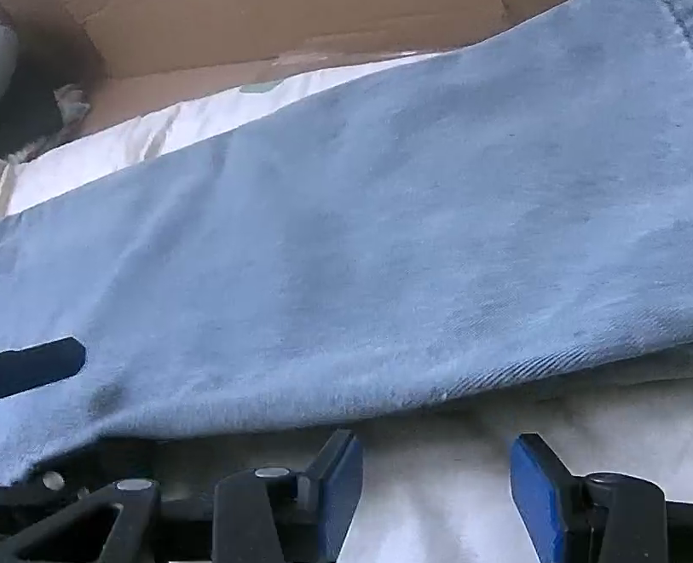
the surface at (70,224) or the surface at (281,187) nearer camera:
The surface at (281,187)
the surface at (608,161) vs the surface at (83,274) closest:
The surface at (608,161)
the surface at (625,287) observed depth:
19 cm
the surface at (510,271) camera range:
23 cm
